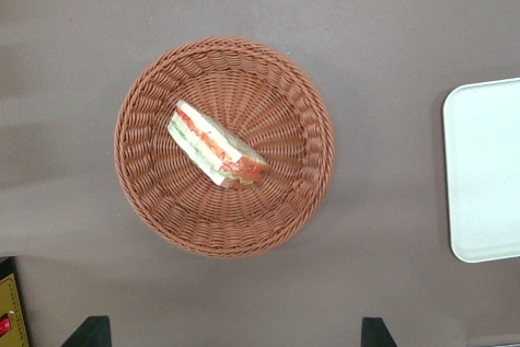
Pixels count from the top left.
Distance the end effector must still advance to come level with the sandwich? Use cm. 35.5 cm
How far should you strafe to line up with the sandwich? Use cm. 5.0 cm left
